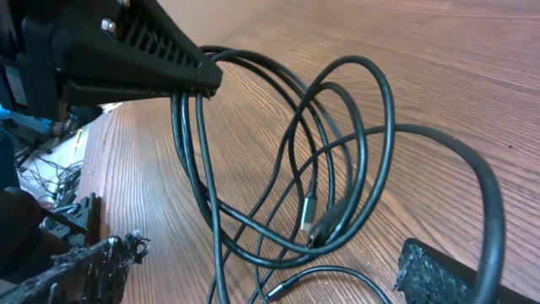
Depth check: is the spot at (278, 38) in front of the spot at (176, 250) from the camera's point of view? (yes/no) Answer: no
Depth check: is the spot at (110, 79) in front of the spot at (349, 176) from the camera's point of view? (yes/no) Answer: yes
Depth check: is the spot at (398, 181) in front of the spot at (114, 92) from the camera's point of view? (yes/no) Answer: no
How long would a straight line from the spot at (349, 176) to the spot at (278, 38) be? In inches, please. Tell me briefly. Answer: Around 19.5 inches.
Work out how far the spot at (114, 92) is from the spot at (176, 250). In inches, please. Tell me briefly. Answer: Looks like 10.5 inches.
